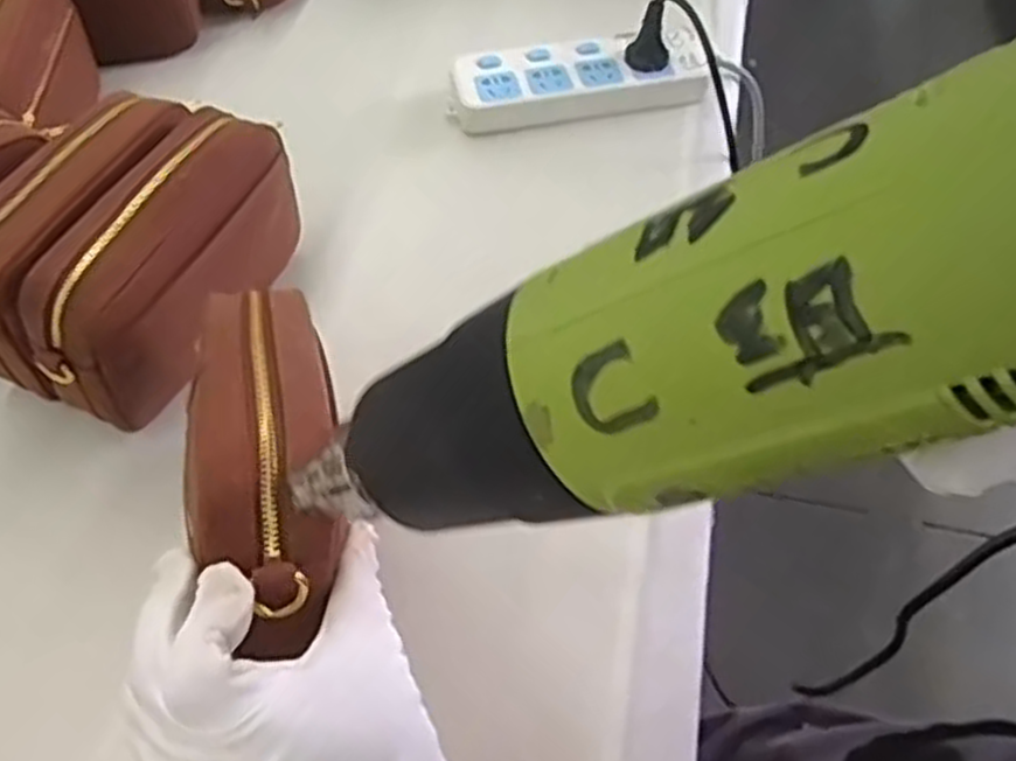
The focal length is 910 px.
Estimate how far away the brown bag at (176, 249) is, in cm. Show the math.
Edges: (40, 375), (281, 136)
Actual size ≈ 20.9 cm
Size in pixels = √((281 - 40)² + (375 - 136)²) = 339 px
Distance = focal length · actual size / size in pixels = 910 · 20.9 / 339 = 56.1 cm
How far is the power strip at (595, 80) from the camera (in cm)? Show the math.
Edges: (451, 98), (703, 61)
Actual size ≈ 20.8 cm
Size in pixels = √((703 - 451)² + (98 - 61)²) = 255 px
Distance = focal length · actual size / size in pixels = 910 · 20.8 / 255 = 74.2 cm
